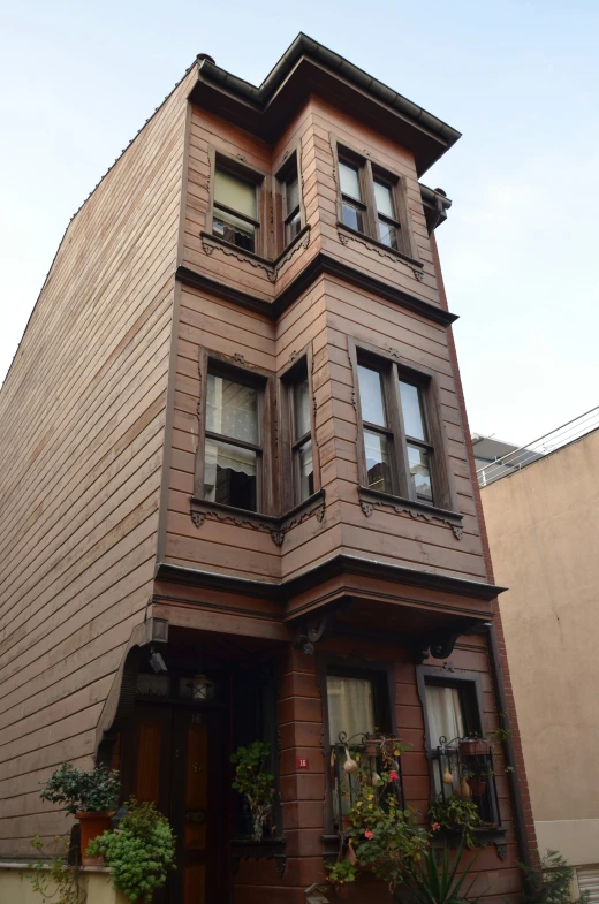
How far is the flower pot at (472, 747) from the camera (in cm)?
740.2
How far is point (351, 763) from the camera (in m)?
6.49
